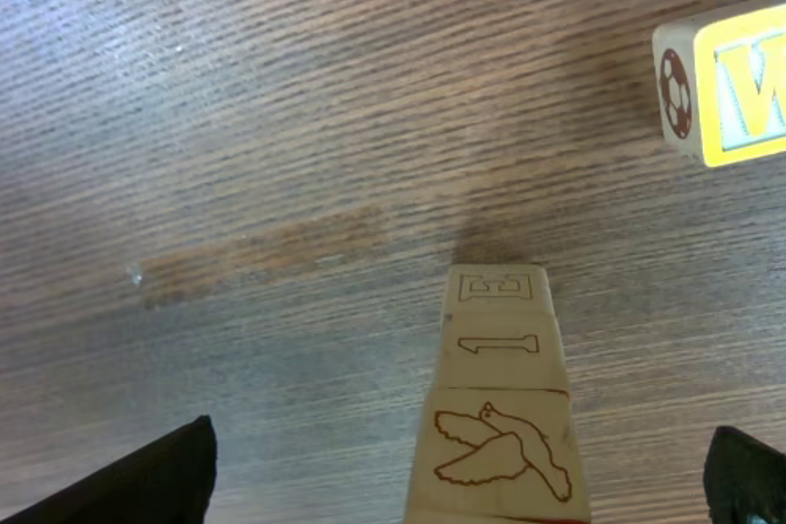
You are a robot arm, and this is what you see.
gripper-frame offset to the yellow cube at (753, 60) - Right by 60 mm, up by 66 mm and forward by 40 mm.
